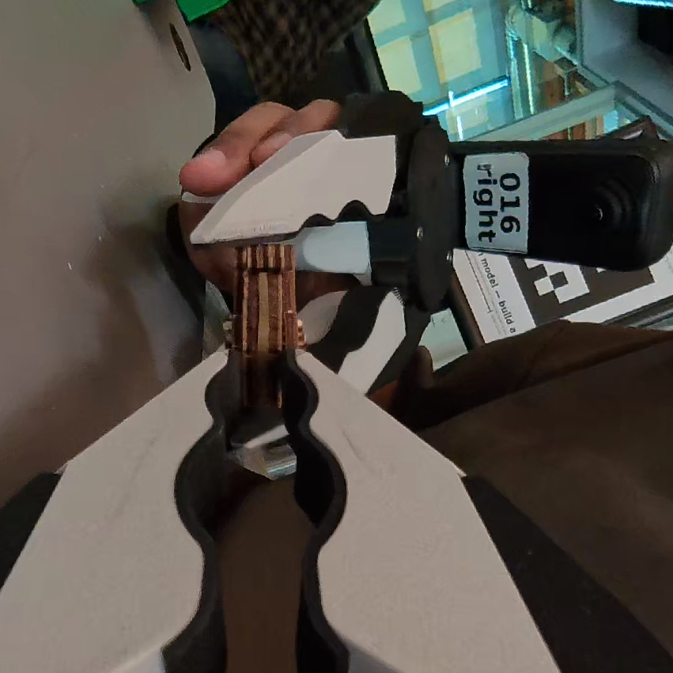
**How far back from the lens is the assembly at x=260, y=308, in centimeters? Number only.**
15.0

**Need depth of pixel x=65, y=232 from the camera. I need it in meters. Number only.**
0.205

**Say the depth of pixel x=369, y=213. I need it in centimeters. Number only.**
22.0

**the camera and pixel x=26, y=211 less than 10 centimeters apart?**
Nope

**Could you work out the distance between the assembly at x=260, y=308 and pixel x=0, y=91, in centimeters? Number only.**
11.8

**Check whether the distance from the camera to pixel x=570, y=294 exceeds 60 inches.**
Nope

